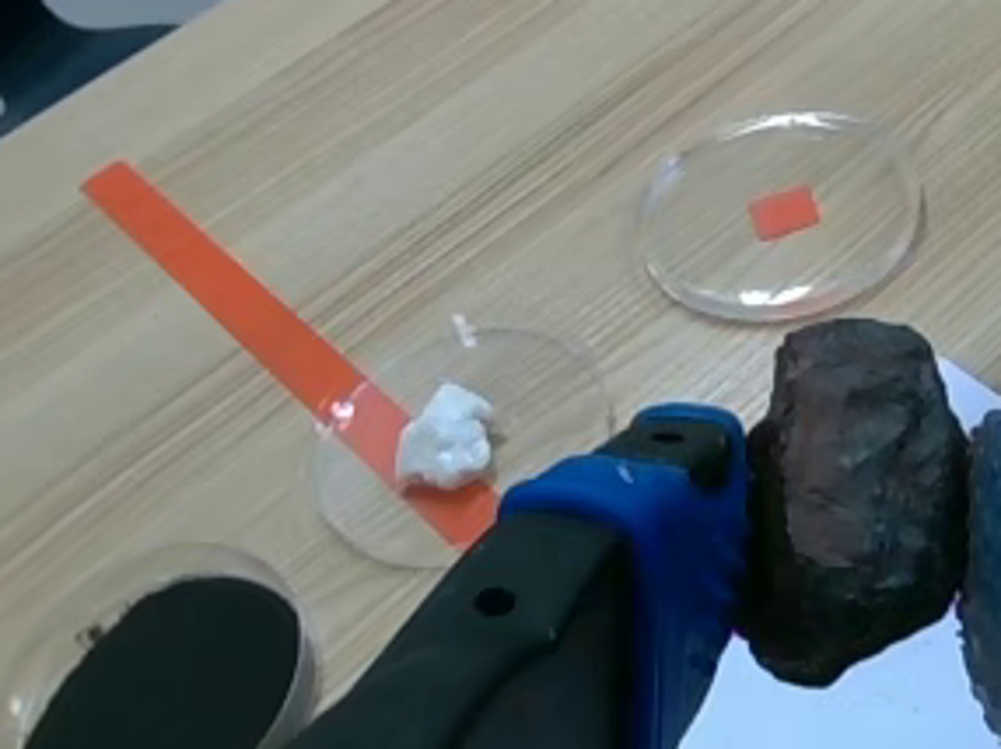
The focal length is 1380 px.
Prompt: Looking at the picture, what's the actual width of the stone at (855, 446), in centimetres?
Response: 2.0 cm

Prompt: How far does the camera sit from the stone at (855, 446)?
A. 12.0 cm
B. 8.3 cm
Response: A. 12.0 cm

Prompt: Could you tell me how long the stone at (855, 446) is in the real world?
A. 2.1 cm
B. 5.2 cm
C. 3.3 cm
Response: C. 3.3 cm

